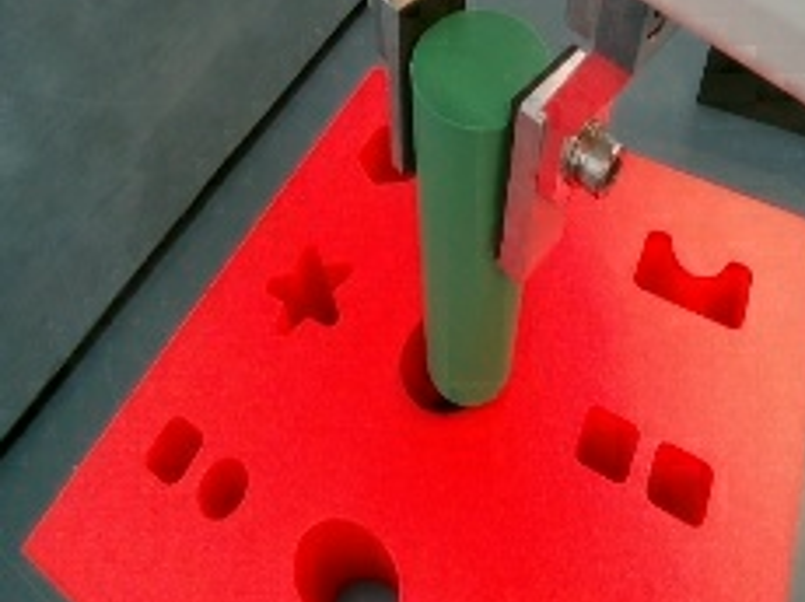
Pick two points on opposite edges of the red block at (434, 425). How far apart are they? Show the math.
Real size ≈ 24.0 cm
Edges: (142, 388), (801, 473)
Size in the image = √((801 - 142)² + (473 - 388)²) = 664 px
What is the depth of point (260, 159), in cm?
35.9
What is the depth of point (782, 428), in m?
0.185
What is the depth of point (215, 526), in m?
0.187
